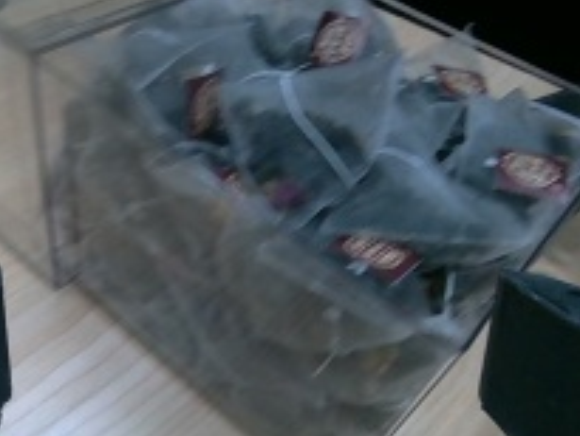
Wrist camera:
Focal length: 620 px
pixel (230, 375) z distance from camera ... 22 centimeters
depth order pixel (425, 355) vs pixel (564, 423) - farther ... Pixel (425, 355)
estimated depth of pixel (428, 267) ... 17 centimeters
